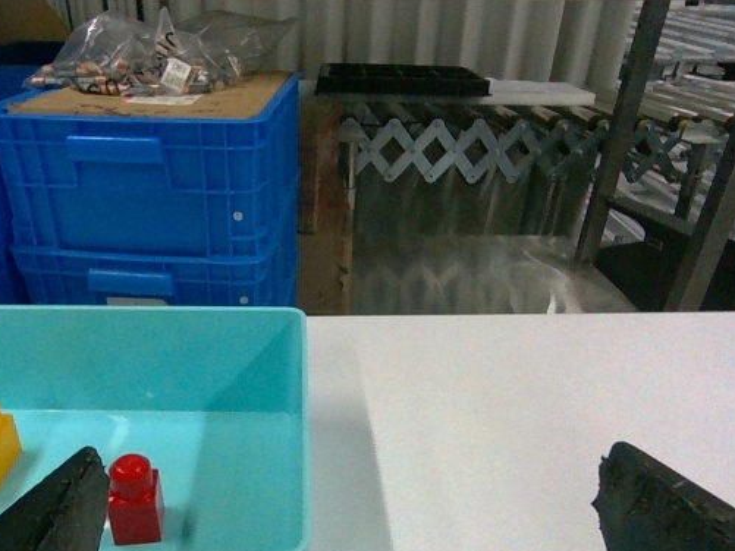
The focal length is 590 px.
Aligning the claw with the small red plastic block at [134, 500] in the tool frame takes 0.11 m left and 0.21 m down.
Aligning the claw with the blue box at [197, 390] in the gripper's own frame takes 0.09 m left and 0.23 m down.
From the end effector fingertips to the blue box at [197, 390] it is 0.41 m.
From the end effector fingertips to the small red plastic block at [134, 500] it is 0.30 m.
